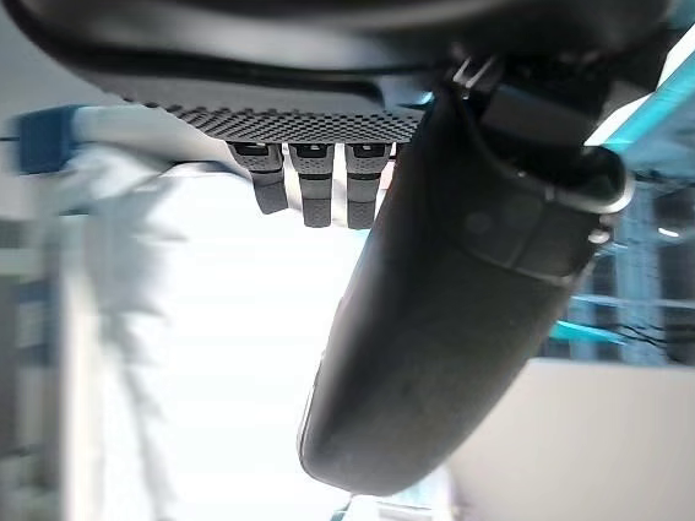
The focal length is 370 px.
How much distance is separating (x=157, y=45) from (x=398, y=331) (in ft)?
0.17

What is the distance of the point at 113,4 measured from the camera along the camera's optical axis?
0.04m

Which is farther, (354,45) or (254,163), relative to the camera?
(254,163)

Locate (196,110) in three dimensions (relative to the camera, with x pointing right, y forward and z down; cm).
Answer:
(-2.8, 6.9, -2.7)

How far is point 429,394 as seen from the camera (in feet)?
0.21

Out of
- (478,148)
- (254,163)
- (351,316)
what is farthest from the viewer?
(254,163)

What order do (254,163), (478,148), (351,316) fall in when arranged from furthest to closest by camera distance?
1. (254,163)
2. (351,316)
3. (478,148)

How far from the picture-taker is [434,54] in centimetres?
4.9

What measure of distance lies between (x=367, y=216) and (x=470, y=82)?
0.326 feet

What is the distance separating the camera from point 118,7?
1.77 inches

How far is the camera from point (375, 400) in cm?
6.8

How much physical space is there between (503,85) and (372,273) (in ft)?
0.11

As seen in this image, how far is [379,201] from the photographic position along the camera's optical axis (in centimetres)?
13.9

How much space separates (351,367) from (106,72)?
0.197 feet

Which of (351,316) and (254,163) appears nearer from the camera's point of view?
(351,316)

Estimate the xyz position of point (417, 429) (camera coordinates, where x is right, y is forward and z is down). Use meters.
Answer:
(0.014, 0.071, 0.033)

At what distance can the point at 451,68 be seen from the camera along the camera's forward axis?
0.162 ft

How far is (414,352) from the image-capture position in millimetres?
61

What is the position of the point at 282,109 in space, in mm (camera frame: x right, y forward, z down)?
(-12, 69, -28)

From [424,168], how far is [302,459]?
7.6 cm

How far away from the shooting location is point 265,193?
0.484 ft

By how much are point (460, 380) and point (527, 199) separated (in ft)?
0.11
